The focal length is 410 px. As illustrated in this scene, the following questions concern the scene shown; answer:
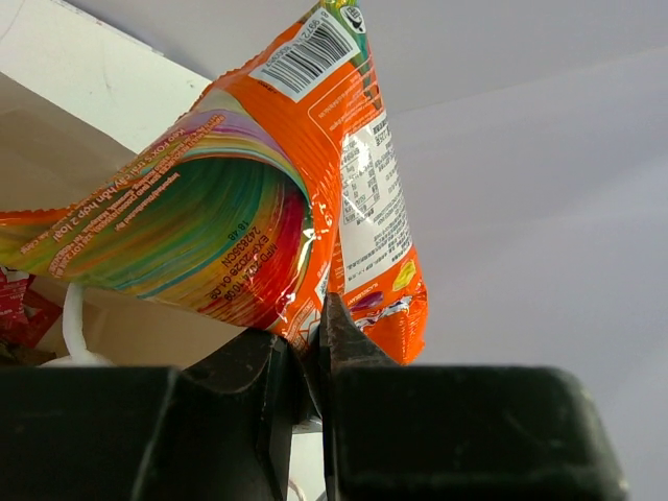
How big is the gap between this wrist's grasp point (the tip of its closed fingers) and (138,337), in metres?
0.233

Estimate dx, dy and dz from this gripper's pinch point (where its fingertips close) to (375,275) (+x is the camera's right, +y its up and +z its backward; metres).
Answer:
(0.024, 0.009, -0.011)

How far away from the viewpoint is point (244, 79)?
121 millimetres

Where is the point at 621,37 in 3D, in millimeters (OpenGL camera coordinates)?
(430, 316, -590)

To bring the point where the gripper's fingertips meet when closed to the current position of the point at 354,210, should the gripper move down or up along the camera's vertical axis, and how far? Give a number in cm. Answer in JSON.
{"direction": "up", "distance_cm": 3.2}

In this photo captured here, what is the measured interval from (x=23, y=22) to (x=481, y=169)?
676mm

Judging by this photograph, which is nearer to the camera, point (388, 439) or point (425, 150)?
point (388, 439)

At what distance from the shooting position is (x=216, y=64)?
569 mm

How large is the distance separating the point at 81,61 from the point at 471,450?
519mm

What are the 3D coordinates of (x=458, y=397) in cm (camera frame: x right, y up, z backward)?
(1.1, -1.1, -3.3)

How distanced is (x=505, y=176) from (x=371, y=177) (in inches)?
26.20

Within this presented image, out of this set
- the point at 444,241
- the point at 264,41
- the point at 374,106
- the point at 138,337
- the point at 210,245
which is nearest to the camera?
the point at 210,245

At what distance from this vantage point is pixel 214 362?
83 millimetres

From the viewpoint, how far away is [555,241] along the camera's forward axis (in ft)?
2.274

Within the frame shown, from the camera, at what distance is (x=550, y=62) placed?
25.53 inches

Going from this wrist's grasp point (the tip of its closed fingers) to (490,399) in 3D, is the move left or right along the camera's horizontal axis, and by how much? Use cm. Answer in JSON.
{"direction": "right", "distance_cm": 1.8}

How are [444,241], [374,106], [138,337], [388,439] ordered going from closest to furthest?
[388,439]
[374,106]
[138,337]
[444,241]

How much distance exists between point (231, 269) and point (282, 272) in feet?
0.041

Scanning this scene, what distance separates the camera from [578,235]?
0.677 meters

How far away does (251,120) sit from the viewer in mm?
114

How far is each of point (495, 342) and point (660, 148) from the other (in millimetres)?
402

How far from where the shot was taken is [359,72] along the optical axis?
0.435ft

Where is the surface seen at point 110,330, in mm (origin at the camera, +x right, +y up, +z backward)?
(-185, -65, -349)

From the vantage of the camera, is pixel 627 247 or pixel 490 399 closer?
pixel 490 399

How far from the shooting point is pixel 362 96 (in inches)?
5.28

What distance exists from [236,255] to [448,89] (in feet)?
2.370

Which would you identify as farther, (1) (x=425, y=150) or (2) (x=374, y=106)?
(1) (x=425, y=150)
